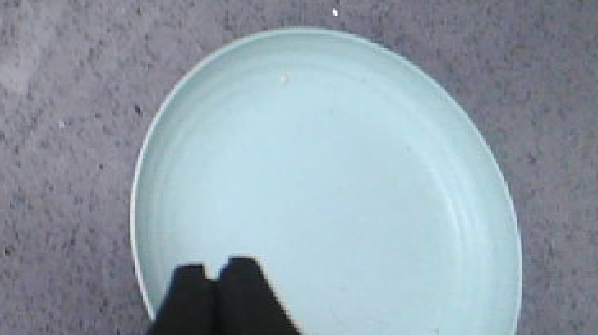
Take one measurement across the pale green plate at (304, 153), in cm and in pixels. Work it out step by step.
Actual span ~ 20.3 cm
Edge pixels: (153, 121), (518, 310)
Span in pixels = sqrt((518 - 153)**2 + (310 - 121)**2) = 411 px
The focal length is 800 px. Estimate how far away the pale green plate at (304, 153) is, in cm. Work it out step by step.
Distance from the camera = focal length * actual span / span in pixels = 800 * 20.3 / 411 = 39.5 cm
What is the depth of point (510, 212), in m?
0.42
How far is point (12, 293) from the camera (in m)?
0.34
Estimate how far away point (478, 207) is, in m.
0.42
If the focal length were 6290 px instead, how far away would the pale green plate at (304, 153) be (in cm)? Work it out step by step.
Distance from the camera = focal length * actual span / span in pixels = 6290 * 20.3 / 411 = 310.7 cm
